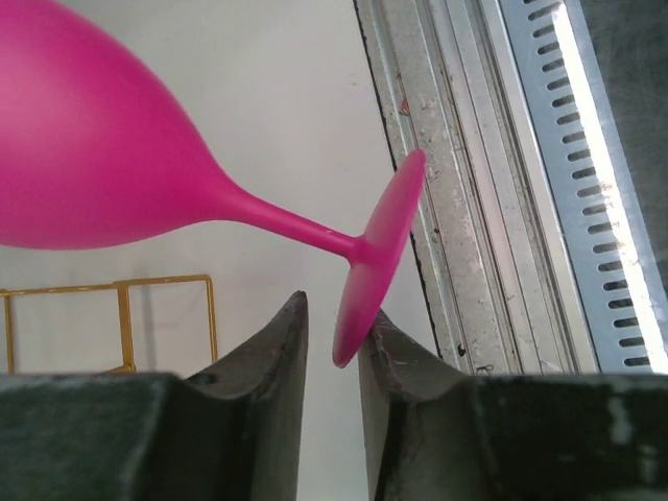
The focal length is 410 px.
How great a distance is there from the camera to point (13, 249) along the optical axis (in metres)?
0.50

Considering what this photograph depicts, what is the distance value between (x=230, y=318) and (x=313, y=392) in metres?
0.10

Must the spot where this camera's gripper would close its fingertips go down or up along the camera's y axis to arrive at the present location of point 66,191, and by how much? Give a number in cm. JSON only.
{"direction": "up", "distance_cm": 3.5}

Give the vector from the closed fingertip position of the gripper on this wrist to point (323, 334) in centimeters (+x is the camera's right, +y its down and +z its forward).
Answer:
(-0.9, 4.5, 16.2)

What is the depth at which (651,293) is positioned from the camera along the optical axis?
0.22m

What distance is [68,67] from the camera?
9.9cm

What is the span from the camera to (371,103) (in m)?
0.29

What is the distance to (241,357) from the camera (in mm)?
88

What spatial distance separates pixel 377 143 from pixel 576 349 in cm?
18.3

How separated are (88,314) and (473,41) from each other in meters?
0.45

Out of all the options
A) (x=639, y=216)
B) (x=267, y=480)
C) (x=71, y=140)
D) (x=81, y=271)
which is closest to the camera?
(x=267, y=480)

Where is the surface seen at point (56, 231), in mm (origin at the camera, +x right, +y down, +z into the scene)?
(-82, -6, 117)

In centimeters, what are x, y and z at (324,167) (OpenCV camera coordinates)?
(-1.0, -6.4, 30.9)

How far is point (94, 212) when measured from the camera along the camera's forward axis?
0.12 metres

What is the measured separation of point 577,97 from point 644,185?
0.203 ft

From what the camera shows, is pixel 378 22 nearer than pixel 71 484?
No

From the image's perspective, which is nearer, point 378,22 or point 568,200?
point 568,200

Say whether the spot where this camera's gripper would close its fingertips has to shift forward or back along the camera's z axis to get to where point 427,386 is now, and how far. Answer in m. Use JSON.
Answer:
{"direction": "back", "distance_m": 0.080}

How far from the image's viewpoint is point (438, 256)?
0.893 feet

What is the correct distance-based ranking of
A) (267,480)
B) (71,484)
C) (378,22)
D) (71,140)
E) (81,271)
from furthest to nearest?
(81,271)
(378,22)
(71,140)
(267,480)
(71,484)

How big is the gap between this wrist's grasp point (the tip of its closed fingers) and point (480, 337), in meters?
0.15

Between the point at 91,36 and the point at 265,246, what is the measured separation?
0.23 metres

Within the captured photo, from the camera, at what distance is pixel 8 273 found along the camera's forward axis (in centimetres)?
50.6

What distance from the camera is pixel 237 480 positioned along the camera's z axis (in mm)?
67

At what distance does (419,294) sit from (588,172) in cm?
12.5

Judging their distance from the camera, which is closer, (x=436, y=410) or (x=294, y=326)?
(x=436, y=410)

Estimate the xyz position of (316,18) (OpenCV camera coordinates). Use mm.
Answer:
(-16, -179, 310)
